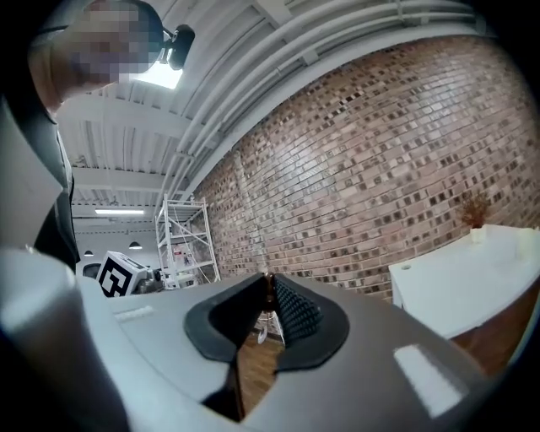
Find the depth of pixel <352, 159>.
The depth of pixel <352, 159> is 732 millimetres.
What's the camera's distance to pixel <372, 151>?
Pixel <372, 151> appears at a camera distance of 647 millimetres.
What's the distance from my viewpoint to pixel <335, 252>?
Pixel <335, 252> sits 803 millimetres from the camera.
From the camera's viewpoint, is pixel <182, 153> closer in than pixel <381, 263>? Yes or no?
No.
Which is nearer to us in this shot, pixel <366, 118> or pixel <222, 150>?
Of pixel <366, 118> and pixel <222, 150>, nearest the camera position is pixel <366, 118>.
